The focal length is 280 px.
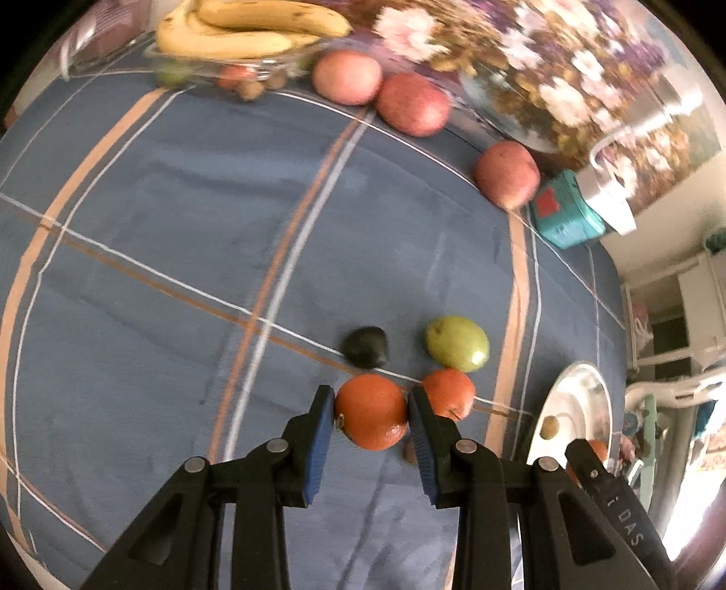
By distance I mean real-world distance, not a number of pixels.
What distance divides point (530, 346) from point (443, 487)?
0.768ft

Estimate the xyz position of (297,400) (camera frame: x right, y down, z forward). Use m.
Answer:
(-0.042, 0.050, 0.161)

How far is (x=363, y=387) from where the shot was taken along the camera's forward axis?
116mm

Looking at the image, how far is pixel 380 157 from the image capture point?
0.227m

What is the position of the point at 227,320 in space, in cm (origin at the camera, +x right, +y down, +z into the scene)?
(-8.5, 0.1, 15.5)

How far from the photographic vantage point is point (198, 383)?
14.0cm

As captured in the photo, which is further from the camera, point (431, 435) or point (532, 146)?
point (532, 146)

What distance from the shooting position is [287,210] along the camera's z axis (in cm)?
18.5

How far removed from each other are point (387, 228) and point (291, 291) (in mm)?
91

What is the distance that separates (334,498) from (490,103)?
1.393 ft

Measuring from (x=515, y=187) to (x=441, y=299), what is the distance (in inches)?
6.27

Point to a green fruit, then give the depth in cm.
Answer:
[457,343], 17.9 cm

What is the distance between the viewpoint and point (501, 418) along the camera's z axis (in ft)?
0.713

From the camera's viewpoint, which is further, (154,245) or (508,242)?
(508,242)

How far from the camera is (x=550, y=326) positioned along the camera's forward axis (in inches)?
10.52

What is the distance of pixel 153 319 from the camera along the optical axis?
0.136 meters

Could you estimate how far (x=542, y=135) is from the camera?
251 mm

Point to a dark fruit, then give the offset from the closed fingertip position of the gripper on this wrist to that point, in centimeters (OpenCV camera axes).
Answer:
(365, 346), offset (0.0, -1.8, 3.7)

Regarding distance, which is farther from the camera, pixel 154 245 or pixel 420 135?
pixel 420 135
